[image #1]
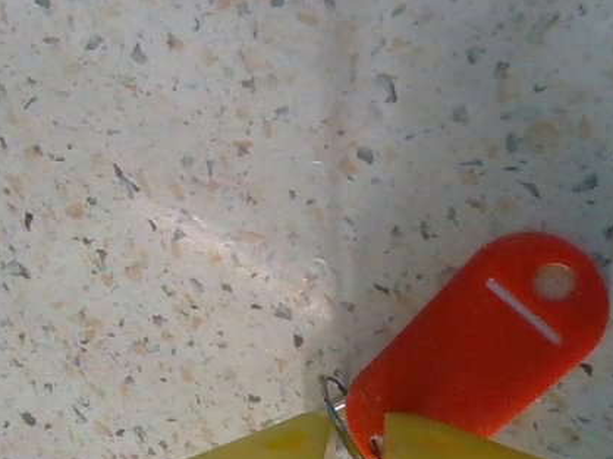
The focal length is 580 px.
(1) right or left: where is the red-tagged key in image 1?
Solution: right
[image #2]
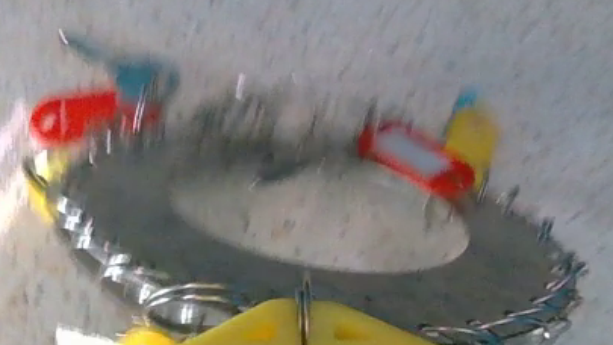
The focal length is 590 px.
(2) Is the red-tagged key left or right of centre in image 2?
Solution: right
